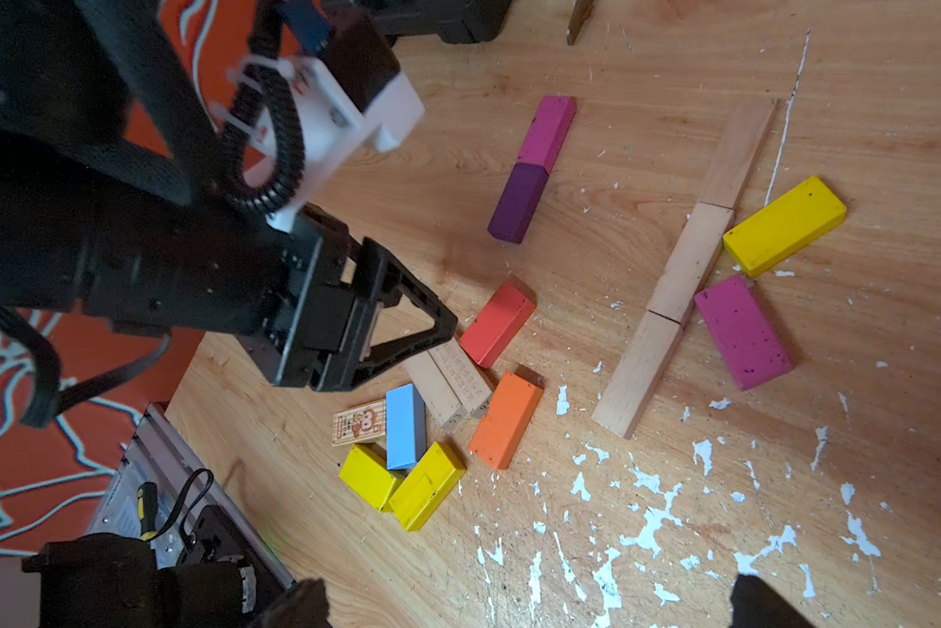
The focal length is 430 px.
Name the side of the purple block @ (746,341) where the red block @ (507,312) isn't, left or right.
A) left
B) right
B)
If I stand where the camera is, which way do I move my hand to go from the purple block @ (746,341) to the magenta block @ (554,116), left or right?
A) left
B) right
A)
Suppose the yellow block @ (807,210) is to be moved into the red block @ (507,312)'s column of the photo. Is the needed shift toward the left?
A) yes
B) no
A)
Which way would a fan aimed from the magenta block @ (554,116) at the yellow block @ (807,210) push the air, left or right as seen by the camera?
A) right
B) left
A)
